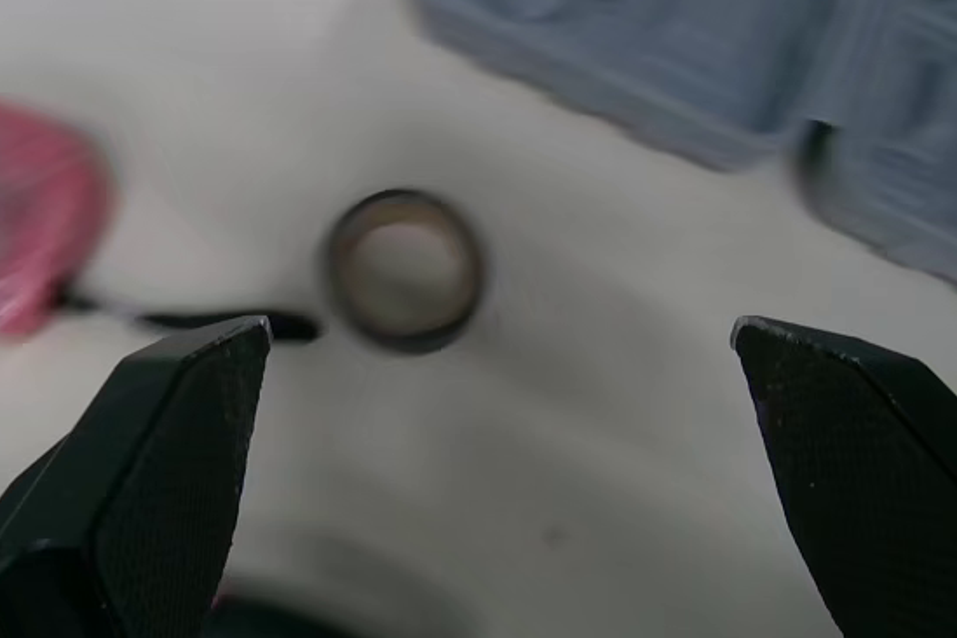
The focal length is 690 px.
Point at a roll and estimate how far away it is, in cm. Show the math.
Pixel: (400, 271)
Endpoints: (346, 212), (462, 328)
Apparent size = √((462 − 346)² + (328 − 212)²) = 164 px
True size ≈ 4.2 cm
Distance from the camera = focal length × true size / apparent size = 690 × 4.2 / 164 = 17.7 cm
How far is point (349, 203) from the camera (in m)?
0.179
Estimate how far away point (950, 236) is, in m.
0.167
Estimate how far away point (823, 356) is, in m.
0.080
